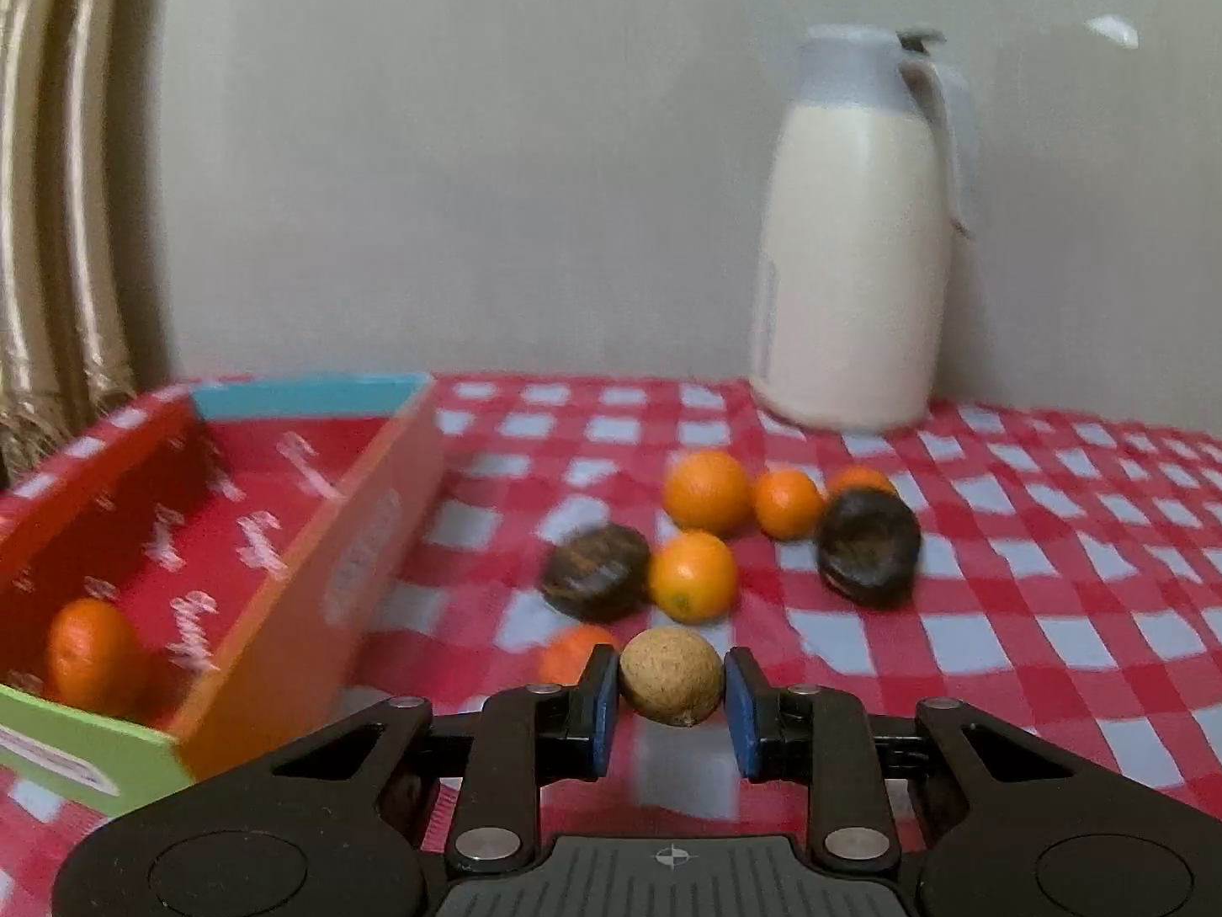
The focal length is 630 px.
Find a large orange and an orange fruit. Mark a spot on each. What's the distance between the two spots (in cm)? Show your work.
Large orange: pixel (788, 503), depth: about 27.0 cm
Orange fruit: pixel (694, 573), depth: about 21.9 cm
Gap in the image plane: about 4.9 cm
Depth gap = 27.0 - 21.9 = 5.1 cm
Distance = sqrt(gap in the image plane^2 + depth gap^2) = sqrt(4.9^2 + 5.1^2) = 7.1 cm
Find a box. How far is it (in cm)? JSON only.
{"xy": [245, 519], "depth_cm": 27.0}
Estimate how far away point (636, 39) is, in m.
0.386
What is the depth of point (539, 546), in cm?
26.5
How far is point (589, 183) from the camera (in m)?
0.446
